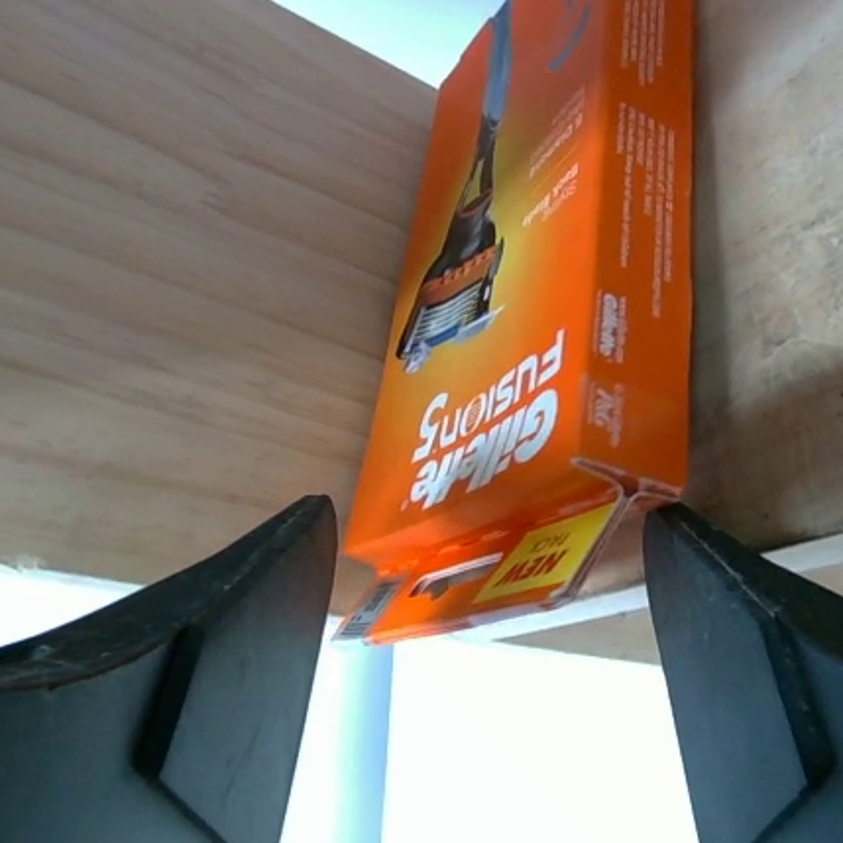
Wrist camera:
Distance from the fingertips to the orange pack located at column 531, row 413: 0.021 m.
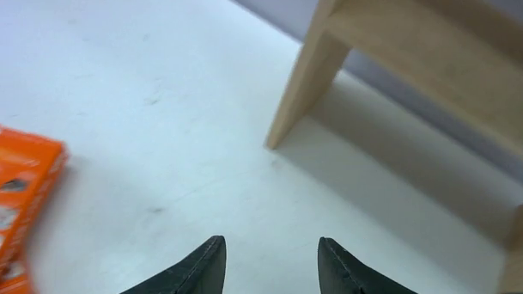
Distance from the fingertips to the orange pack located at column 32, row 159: 0.317 m.
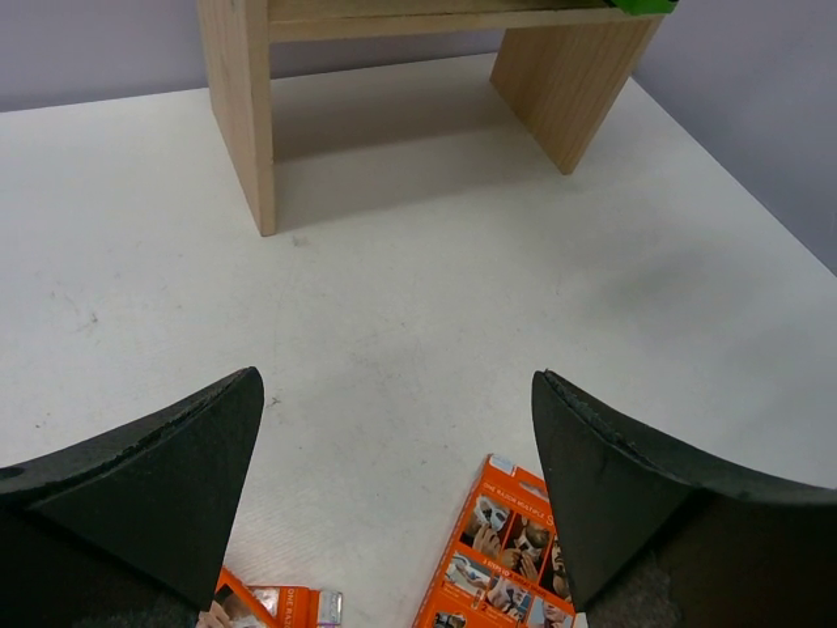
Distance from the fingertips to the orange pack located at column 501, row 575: 0.276 m.
